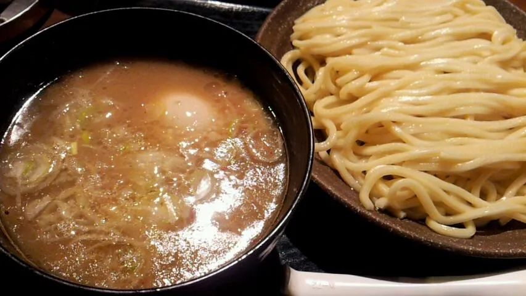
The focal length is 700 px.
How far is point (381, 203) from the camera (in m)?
0.429
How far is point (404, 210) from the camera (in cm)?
43.9
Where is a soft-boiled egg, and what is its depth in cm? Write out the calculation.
Position in the image: (186, 111)
Endpoints: (156, 103), (214, 118)
Span in the image = √((214 - 156)² + (118 - 103)²) = 60 px
Real span ≈ 3.3 cm
Distance = focal length · real span / span in the image = 700 · 3.3 / 60 = 38.5 cm
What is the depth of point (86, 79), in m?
0.394
